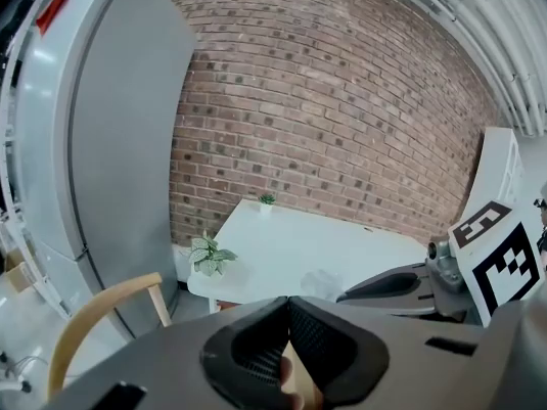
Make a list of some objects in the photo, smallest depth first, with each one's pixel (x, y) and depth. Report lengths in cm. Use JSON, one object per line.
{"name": "green potted plant", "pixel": [206, 258], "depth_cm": 23.7}
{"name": "green potted plant", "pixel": [267, 200], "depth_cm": 65.0}

